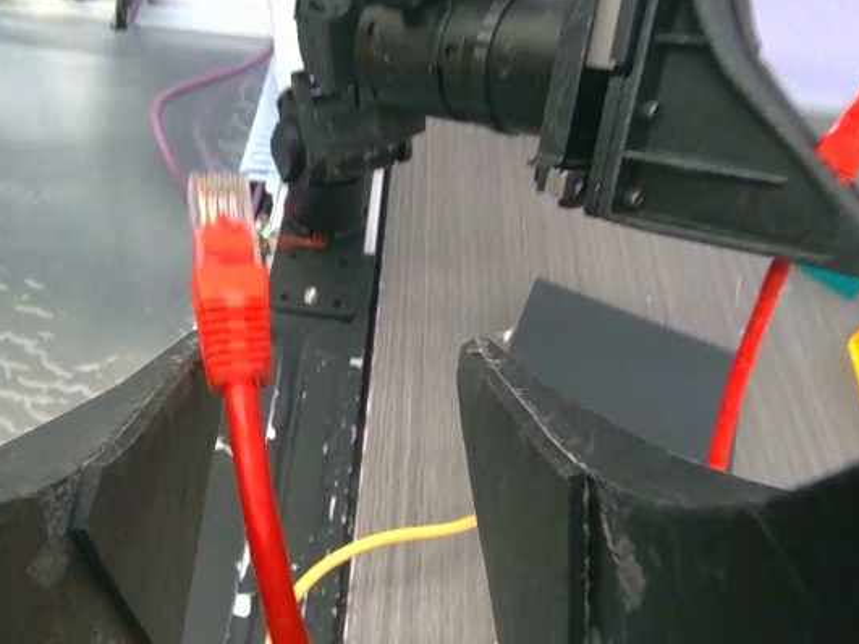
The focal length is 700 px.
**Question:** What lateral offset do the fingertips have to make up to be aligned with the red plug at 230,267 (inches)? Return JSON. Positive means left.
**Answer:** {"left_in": 0.7}

